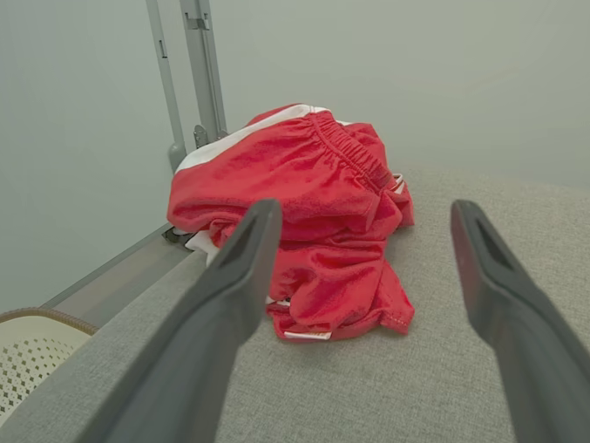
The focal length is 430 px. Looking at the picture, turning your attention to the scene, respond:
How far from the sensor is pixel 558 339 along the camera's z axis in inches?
2.56

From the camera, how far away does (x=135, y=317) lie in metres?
0.353

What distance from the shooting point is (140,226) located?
934 millimetres

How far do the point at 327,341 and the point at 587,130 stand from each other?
2.093ft

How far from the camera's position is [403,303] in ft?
0.937

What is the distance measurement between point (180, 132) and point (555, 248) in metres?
0.815

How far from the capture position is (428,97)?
764mm

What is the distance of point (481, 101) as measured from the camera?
71.8cm

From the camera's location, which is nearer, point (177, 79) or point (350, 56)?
point (350, 56)

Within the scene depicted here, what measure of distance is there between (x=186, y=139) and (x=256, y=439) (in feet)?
2.770

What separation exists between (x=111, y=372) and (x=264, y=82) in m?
0.746

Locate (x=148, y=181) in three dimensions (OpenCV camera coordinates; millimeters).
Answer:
(-297, -84, 921)

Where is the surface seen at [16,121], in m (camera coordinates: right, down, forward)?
(-0.400, -0.146, 0.658)

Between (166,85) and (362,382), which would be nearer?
(362,382)

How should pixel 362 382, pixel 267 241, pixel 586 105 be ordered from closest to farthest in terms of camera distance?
pixel 267 241 → pixel 362 382 → pixel 586 105

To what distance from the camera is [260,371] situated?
28.1 cm

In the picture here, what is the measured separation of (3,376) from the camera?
657 mm

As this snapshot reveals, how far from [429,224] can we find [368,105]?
19.90 inches

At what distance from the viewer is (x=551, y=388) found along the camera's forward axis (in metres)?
0.060

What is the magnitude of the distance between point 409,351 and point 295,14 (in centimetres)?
73.1

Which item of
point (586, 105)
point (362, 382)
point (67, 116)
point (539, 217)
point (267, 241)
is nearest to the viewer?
point (267, 241)

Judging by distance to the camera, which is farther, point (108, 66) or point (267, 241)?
point (108, 66)

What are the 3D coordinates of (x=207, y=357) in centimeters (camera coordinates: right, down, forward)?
(-1.4, 2.2, 7.3)
